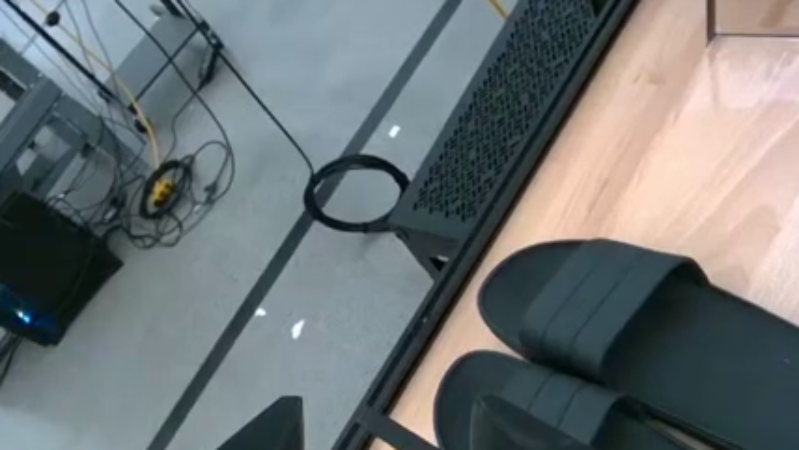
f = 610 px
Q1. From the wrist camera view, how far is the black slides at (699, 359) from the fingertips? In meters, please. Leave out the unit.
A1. 0.312

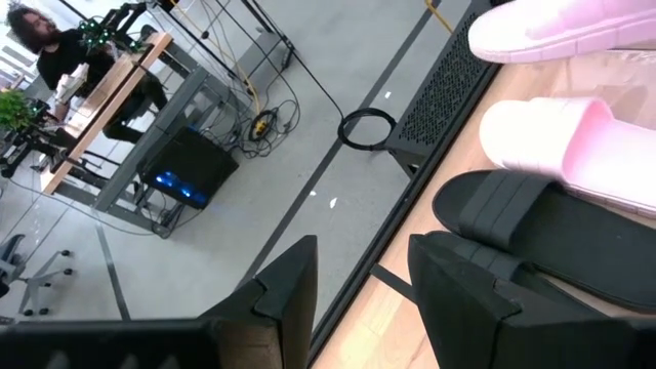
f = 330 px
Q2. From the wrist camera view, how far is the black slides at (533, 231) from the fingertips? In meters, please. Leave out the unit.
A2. 0.314

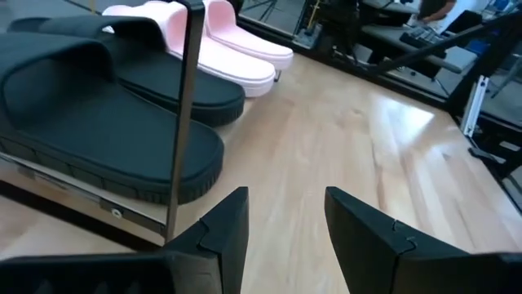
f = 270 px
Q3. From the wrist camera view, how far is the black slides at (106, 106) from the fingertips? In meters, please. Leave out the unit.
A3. 0.168

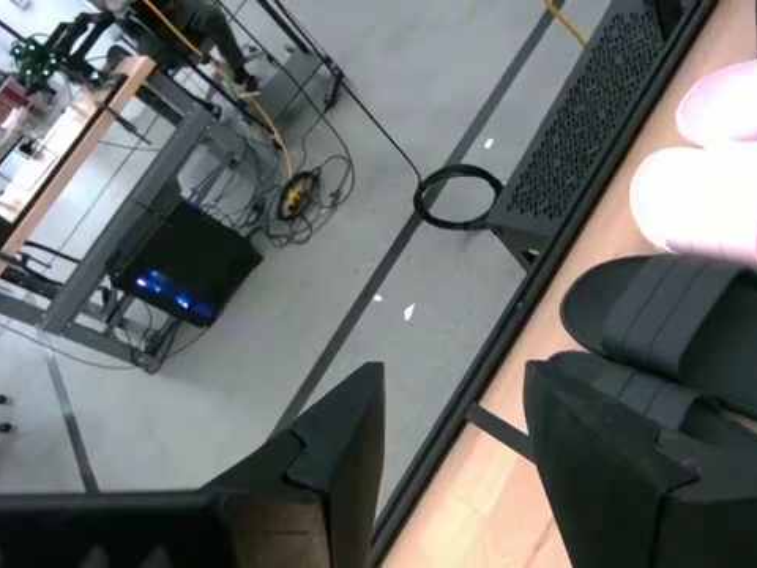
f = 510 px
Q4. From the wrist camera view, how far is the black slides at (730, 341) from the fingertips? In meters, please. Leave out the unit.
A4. 0.316

